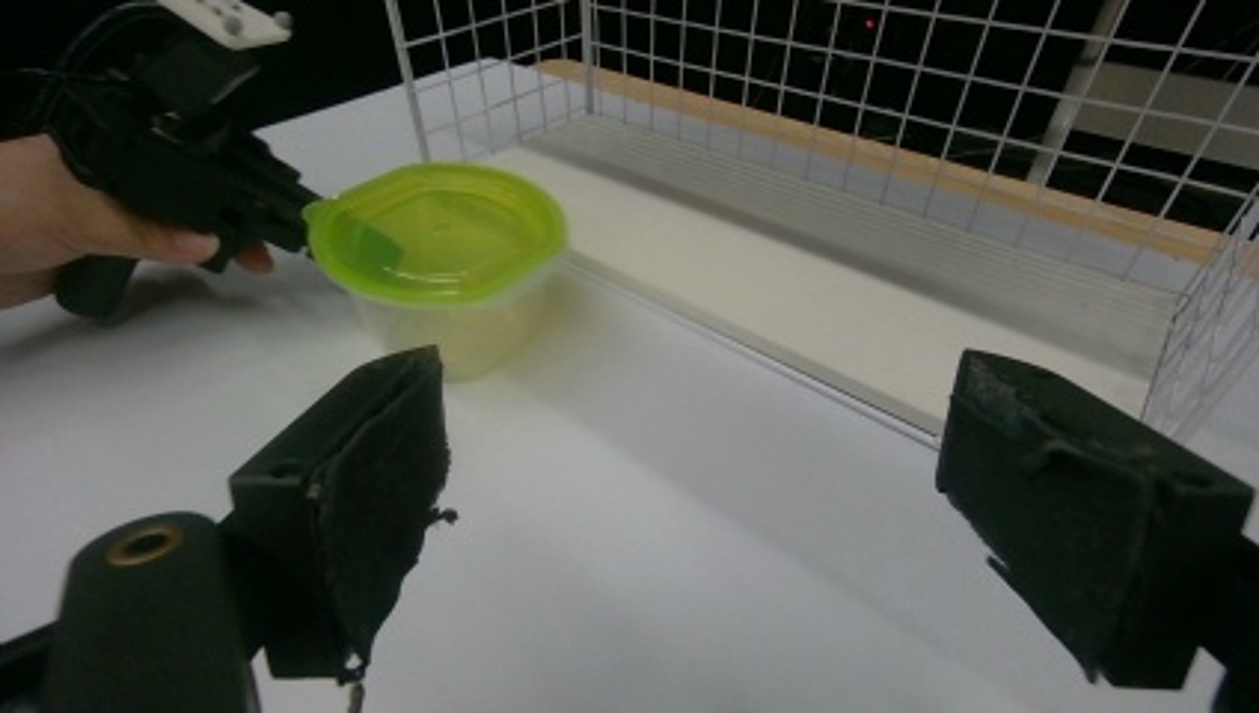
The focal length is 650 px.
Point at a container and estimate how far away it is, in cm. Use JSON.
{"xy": [437, 242], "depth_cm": 31.6}
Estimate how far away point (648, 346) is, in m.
0.315
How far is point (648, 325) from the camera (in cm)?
32.7
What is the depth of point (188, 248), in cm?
29.2
